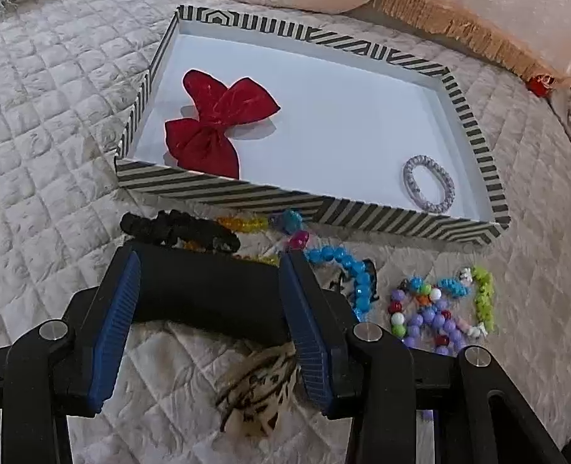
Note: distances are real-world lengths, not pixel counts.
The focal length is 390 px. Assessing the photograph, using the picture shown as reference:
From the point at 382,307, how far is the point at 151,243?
16.4 cm

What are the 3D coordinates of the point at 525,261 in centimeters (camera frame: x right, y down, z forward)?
(24.4, 4.0, 33.5)

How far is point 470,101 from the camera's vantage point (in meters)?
0.454

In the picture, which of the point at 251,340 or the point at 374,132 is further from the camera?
the point at 374,132

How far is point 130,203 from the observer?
25.9 cm

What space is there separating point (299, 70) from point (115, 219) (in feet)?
0.821

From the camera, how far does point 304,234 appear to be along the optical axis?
0.264 m

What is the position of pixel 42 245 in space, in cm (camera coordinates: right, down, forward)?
(-16.1, 1.4, 22.2)

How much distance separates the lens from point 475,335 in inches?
10.66

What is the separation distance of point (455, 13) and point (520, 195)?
28.9 cm

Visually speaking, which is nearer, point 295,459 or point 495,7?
point 295,459

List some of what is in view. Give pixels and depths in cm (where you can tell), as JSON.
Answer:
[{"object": "leopard-print strip", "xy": [263, 391], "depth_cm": 17.1}, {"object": "black scrunchie", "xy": [175, 228], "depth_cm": 24.4}, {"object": "black fabric bow", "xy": [213, 297], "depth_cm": 21.3}, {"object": "pale coiled hair tie", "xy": [428, 182]}, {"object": "purple bead bracelet", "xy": [431, 322]}, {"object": "striped box", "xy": [275, 197], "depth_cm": 26.2}]

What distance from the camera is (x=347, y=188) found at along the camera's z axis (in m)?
0.317

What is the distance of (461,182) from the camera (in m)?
0.362

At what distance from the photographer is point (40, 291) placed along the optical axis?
20.7cm

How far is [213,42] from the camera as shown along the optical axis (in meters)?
0.376

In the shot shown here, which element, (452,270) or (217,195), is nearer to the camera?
(217,195)

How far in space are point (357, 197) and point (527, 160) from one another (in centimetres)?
29.0
